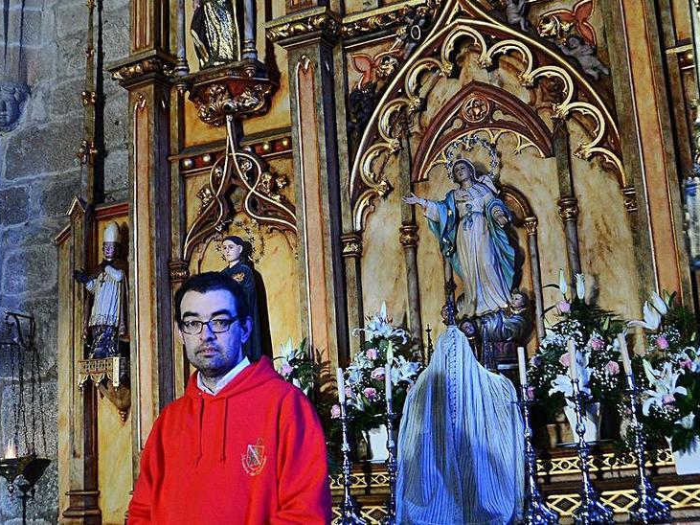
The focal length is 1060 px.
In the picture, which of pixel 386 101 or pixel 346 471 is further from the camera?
pixel 386 101

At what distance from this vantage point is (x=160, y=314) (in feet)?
22.4

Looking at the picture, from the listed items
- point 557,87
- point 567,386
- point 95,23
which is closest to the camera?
point 567,386

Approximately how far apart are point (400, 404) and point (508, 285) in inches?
36.2

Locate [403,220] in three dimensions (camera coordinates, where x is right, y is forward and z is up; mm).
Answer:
(320, 6346, 249)

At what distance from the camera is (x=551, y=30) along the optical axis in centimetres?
615

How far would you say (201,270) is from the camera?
23.0 feet

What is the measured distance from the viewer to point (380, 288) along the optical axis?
6.36 metres

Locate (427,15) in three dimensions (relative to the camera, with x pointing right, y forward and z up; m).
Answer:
(0.47, 6.47, 1.50)

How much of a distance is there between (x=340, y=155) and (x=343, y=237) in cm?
52

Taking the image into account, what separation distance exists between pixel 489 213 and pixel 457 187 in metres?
0.30

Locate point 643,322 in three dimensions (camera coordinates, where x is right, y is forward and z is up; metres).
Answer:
(1.46, 5.30, -0.30)

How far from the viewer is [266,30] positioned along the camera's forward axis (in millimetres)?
6773

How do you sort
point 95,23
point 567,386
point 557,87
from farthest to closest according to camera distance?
1. point 95,23
2. point 557,87
3. point 567,386

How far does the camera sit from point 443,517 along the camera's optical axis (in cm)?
480

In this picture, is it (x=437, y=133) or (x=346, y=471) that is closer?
(x=346, y=471)

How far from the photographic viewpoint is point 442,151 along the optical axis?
642cm

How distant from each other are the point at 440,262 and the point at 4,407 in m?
3.66

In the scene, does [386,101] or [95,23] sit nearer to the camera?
[386,101]

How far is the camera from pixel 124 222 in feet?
24.2

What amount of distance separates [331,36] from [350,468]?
9.04ft

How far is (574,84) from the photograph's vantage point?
6002mm

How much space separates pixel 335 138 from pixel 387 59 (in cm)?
58
